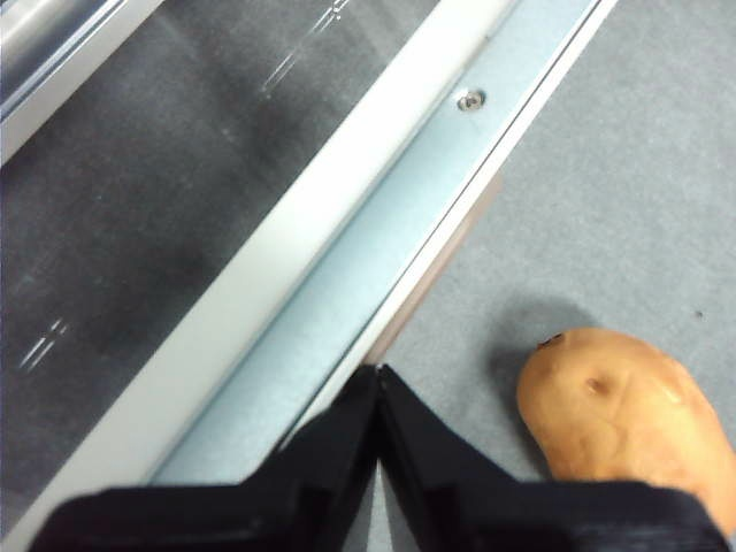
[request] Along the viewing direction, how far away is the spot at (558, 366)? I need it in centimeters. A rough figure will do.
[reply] 20 centimeters
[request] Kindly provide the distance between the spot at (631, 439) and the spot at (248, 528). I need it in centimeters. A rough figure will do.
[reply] 17 centimeters
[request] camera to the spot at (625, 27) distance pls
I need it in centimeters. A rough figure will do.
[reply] 26 centimeters
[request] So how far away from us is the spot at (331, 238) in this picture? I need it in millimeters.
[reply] 108 millimeters
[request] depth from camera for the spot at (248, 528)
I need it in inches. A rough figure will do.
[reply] 2 inches
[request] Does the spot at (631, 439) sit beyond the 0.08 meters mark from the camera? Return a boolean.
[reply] True
